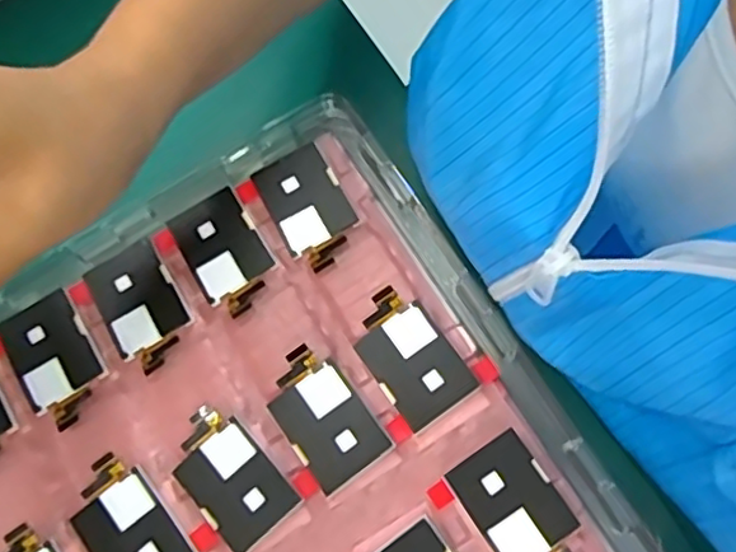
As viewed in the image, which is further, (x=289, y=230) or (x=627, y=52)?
(x=289, y=230)

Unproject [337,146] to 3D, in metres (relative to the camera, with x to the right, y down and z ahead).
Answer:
(-0.014, -0.062, 0.356)

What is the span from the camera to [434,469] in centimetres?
30.9

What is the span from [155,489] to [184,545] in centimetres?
2.9

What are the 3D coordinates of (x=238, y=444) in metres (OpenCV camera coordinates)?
(-0.054, 0.071, 0.314)

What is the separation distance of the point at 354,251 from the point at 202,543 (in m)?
0.139

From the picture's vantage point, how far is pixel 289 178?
34.6 cm

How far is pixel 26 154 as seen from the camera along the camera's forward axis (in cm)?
23.1

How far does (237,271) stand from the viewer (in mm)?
336

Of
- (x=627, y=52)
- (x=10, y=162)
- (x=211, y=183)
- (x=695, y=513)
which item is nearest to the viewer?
(x=627, y=52)

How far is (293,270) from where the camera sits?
0.341m

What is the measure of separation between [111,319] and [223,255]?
0.058 metres

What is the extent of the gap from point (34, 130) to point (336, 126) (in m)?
0.167

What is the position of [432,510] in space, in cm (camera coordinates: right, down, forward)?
(2.7, 9.6, 30.3)

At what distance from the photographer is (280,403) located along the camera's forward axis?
12.50 inches

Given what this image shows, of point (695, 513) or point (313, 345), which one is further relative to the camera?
point (313, 345)

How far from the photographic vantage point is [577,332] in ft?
0.909

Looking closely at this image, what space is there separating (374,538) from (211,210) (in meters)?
0.162

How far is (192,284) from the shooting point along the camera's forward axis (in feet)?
1.123

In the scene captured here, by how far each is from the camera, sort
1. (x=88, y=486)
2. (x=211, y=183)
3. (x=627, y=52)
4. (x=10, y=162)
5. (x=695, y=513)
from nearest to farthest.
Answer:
1. (x=627, y=52)
2. (x=10, y=162)
3. (x=695, y=513)
4. (x=88, y=486)
5. (x=211, y=183)

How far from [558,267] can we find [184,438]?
182mm

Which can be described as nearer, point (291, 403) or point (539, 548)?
point (539, 548)

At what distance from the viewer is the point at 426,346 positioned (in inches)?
12.45
